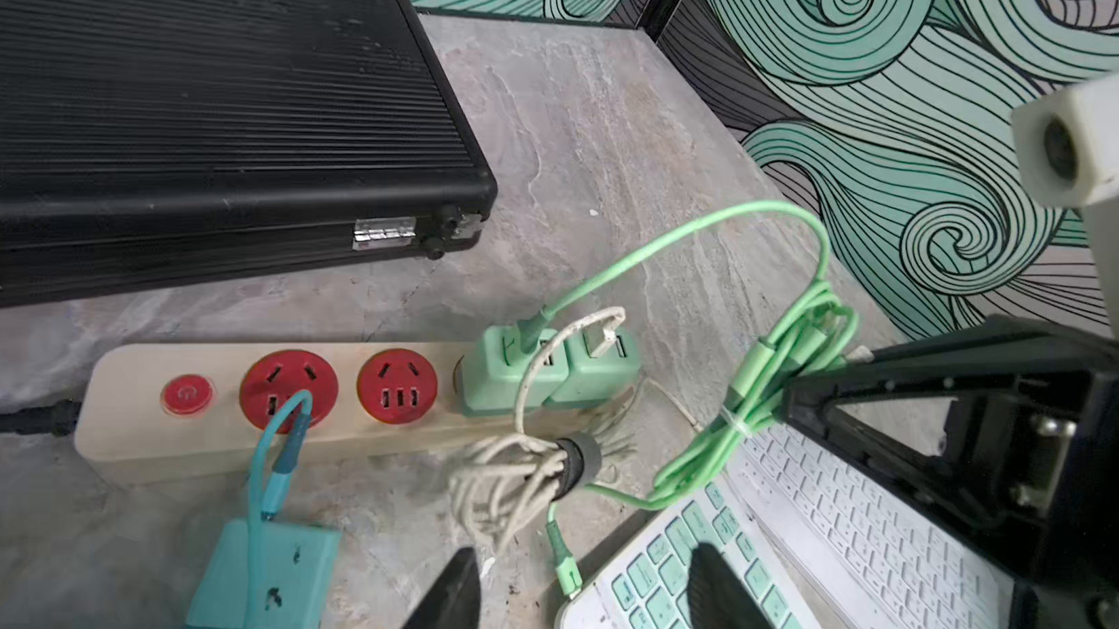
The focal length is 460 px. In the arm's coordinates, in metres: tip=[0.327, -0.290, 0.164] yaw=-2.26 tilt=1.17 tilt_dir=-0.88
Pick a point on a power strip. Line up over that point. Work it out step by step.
Power strip: at (155, 440)
Where the gripper would land: (445, 623)
Gap right in the picture ≈ -0.126 m
Gap up in the picture ≈ 0.049 m
Picture right, in the arm's axes = (cos(yaw), sin(yaw)) = (cos(-2.26), sin(-2.26)) = (-0.636, -0.772)
Picture up, in the arm's axes = (-sin(yaw), cos(yaw)) = (0.772, -0.636)
Move = gap right · picture right + gap up · picture up = -0.126 · (-0.636, -0.772) + 0.049 · (0.772, -0.636) = (0.118, 0.066) m
Goal = tip + move = (0.327, -0.290) + (0.118, 0.066) = (0.445, -0.224) m
Distance to move = √(0.118² + 0.066²) = 0.135 m
Already lined up (within 0.02 m)? 0.135 ≥ 0.02, so no
